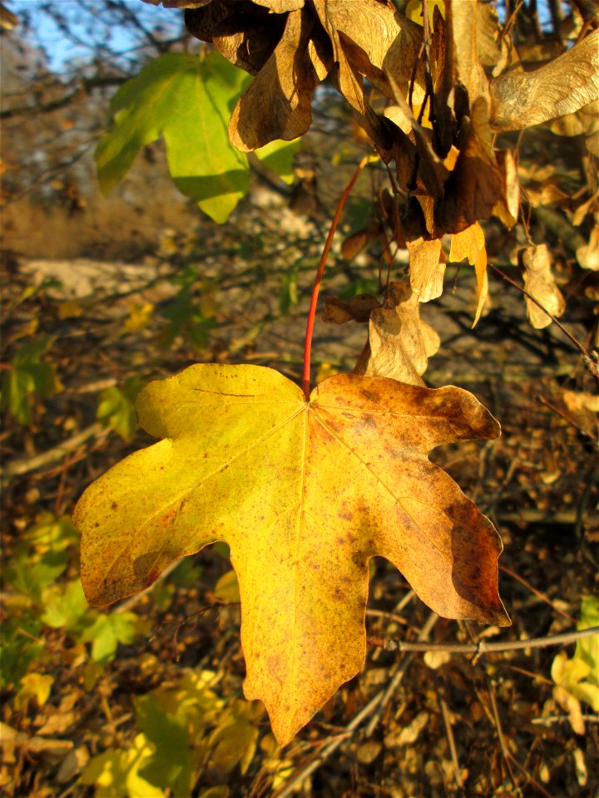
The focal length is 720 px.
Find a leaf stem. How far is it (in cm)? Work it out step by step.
Location: (320, 275)
Opposite edges: (304, 395), (365, 155)
Span in pixels = √((365 − 304)² + (395 − 155)²) = 248 px
Actual span ≈ 4.4 cm
Distance from the camera = focal length × actual span ÷ span in pixels = 720 × 4.4 ÷ 248 = 12.8 cm
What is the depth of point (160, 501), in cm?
11.6
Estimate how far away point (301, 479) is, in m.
0.121
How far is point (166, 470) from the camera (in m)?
0.118
